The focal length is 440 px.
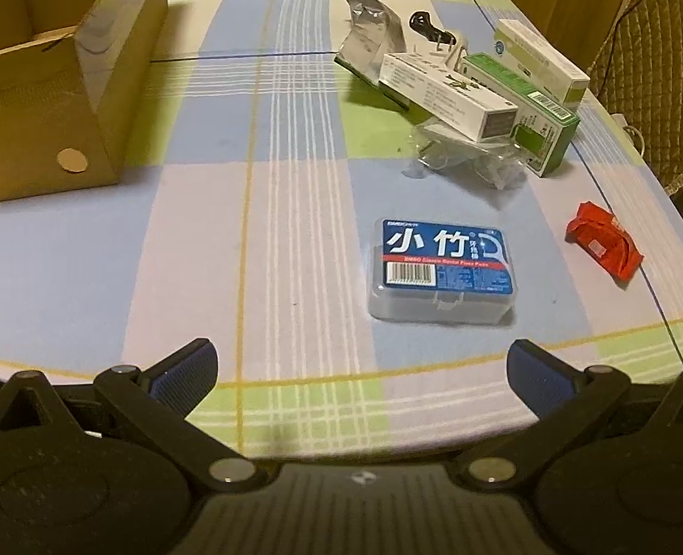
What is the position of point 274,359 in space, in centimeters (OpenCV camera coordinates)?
(-3.7, 4.6, 24.2)

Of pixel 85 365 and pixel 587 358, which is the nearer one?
pixel 85 365

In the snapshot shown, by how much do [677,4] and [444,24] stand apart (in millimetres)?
635

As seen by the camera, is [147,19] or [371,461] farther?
[147,19]

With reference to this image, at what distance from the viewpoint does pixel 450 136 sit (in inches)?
11.85

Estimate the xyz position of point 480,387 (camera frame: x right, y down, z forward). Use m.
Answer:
(0.078, 0.064, 0.241)

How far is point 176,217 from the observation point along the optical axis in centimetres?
28.8

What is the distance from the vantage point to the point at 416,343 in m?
0.254

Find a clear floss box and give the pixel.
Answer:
(443, 271)

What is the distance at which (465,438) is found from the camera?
0.739 ft

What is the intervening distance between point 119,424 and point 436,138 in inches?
11.34

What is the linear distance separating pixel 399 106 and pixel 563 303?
0.712 ft

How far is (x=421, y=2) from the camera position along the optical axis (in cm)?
51.3

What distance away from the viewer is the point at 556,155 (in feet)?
1.074

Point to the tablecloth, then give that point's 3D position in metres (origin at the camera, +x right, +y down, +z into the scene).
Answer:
[74, 274], at (-0.177, 0.002, 0.255)

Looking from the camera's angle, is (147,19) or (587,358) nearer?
(587,358)

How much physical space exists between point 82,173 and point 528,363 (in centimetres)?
30.4

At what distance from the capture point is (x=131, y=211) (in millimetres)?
287

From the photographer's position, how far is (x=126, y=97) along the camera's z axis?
0.309 meters
